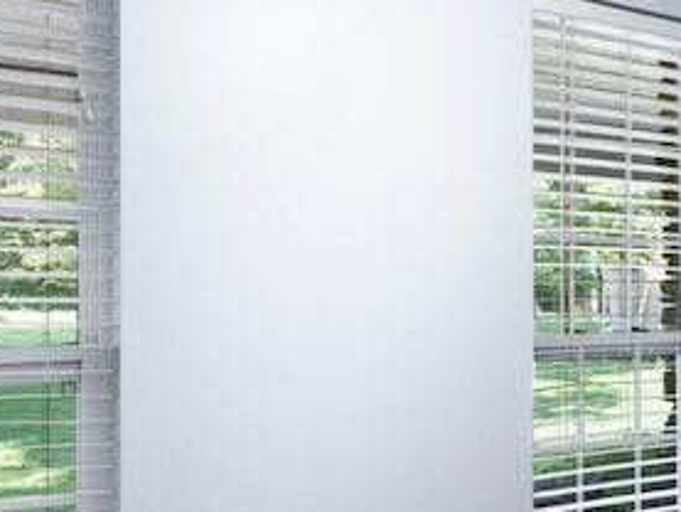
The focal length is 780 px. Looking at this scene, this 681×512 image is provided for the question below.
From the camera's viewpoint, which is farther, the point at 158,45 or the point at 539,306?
the point at 539,306

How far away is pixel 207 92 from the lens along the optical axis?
169cm

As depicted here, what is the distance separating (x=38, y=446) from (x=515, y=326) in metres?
1.24

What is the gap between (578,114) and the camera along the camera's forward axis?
2347 millimetres

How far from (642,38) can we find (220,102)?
4.59 ft

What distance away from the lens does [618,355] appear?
95.4 inches

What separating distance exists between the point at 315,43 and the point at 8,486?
46.5 inches

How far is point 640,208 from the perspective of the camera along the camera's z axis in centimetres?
250

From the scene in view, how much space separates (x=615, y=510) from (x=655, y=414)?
316mm

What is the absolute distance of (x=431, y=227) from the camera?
199cm

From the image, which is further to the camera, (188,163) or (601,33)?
(601,33)

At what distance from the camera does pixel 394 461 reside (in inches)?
73.6

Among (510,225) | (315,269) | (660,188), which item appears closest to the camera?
(315,269)

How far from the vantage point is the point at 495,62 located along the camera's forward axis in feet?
7.00

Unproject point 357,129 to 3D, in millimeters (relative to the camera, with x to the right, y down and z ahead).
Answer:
(29, -287, 1882)

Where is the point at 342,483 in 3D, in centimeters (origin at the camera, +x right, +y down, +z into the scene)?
(0, 53, 179)

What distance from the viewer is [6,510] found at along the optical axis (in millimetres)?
1445

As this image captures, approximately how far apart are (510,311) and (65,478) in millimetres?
1193

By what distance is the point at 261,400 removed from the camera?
1691mm

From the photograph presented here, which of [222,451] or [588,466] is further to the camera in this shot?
[588,466]

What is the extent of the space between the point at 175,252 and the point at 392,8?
2.65 feet

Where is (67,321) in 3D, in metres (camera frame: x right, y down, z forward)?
(-0.58, 0.14, 1.58)

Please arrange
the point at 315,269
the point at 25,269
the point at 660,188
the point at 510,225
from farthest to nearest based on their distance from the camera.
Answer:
the point at 660,188 > the point at 510,225 > the point at 315,269 > the point at 25,269
